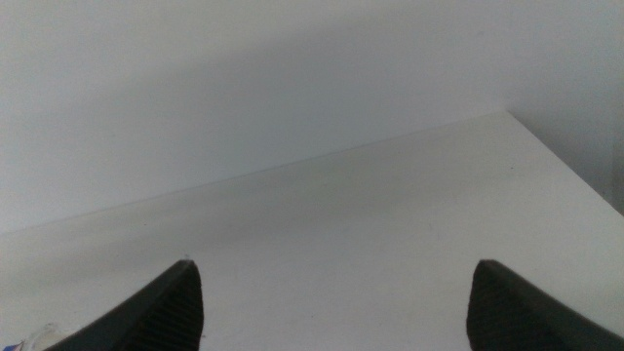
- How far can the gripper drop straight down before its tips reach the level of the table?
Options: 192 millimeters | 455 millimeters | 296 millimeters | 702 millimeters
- 192 millimeters
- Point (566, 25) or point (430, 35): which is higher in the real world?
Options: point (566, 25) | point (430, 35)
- point (430, 35)
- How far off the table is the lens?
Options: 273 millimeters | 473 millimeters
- 273 millimeters
